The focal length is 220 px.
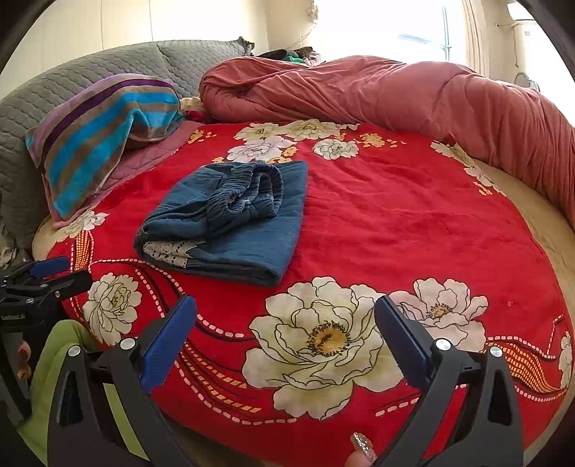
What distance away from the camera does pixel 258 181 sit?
0.882 feet

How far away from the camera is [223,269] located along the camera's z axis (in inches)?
7.98

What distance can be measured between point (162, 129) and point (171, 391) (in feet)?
2.430

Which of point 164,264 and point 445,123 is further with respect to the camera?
point 445,123

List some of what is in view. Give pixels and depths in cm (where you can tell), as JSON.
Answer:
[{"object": "green sleeve", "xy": [54, 359]}, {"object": "pants", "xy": [230, 218], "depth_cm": 22.7}, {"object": "glittery nail", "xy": [363, 447]}]

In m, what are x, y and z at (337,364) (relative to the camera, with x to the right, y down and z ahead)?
(0.037, 0.091, 0.135)

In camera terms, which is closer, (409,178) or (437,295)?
(437,295)

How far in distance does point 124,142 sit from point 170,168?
20.1 cm

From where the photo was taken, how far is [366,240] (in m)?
0.235

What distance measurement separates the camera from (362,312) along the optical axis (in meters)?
0.162

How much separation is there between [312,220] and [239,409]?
0.708 ft

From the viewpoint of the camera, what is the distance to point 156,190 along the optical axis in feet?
1.341

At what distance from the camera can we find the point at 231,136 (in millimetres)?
603

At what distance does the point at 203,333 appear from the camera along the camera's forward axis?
163 millimetres

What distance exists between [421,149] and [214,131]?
0.640 metres

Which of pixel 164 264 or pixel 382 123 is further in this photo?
pixel 382 123

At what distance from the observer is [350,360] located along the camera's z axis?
0.136 m

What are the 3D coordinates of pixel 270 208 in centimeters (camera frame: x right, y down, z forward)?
(-1.8, -3.2, 25.5)
